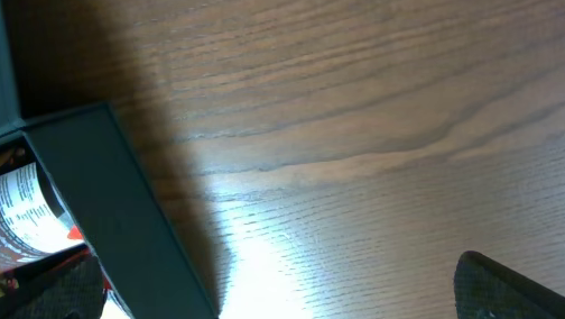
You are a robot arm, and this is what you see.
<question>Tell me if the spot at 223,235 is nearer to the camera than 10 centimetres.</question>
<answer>No</answer>
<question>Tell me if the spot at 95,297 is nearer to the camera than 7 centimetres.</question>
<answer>No</answer>
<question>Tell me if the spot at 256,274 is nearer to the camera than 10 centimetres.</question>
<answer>No</answer>
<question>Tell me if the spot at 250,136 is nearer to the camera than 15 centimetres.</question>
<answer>No</answer>
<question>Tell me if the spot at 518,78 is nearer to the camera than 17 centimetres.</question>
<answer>No</answer>
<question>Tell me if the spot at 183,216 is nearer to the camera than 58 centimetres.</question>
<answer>Yes</answer>
